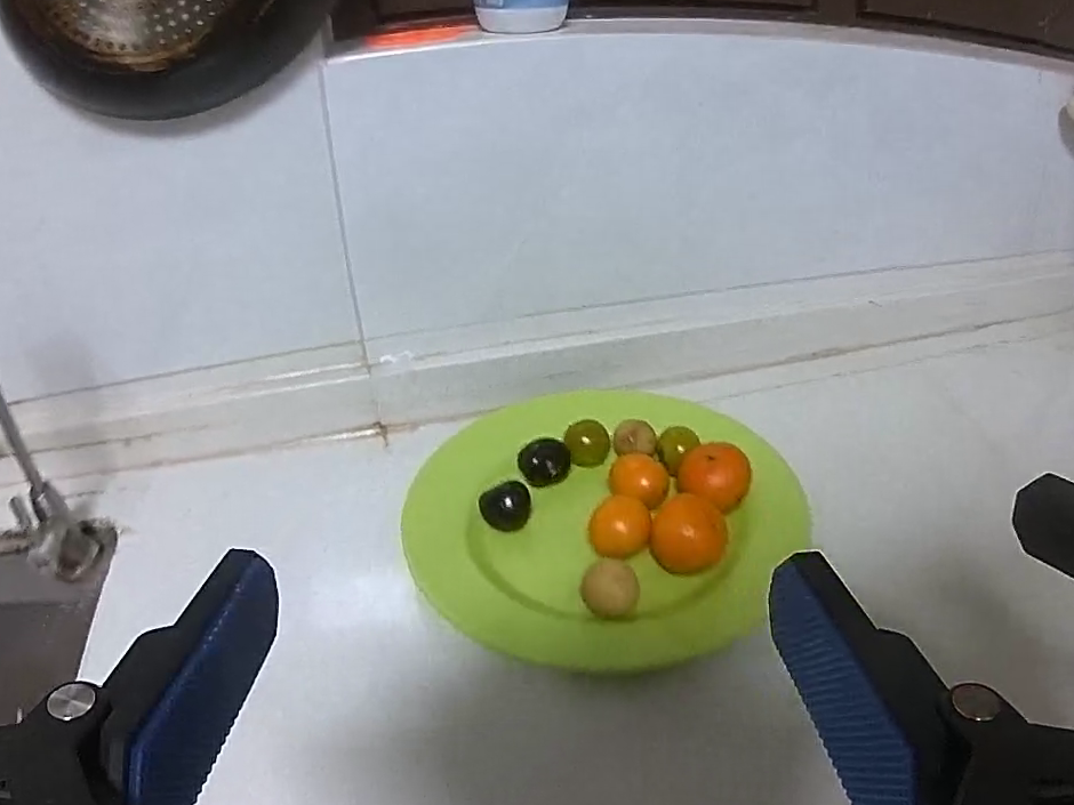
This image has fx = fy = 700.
[request] Would the green plate at pixel (509,592) be narrow enough for fingers opened to 4 inches? Format: JSON
[reply] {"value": false}
[request] The green plate at pixel (509,592) stays where it is. Does the green fruit at pixel (585,437) need to move up or down in the image to get there? Format: JSON
[reply] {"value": "down"}
